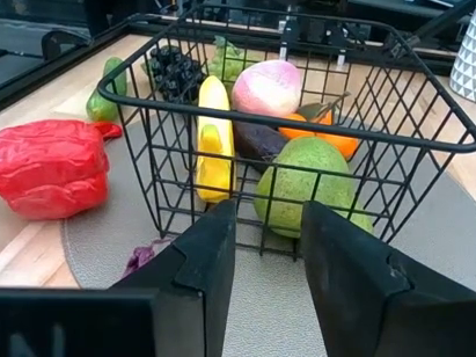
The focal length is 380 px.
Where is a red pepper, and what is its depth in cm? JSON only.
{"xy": [45, 165], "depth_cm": 27.7}
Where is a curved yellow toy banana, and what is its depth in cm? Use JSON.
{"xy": [215, 169], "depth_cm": 28.8}
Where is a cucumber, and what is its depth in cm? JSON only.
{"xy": [108, 113], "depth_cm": 43.1}
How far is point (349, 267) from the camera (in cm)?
7.0
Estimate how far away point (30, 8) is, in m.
3.33
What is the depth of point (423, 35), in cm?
67.8
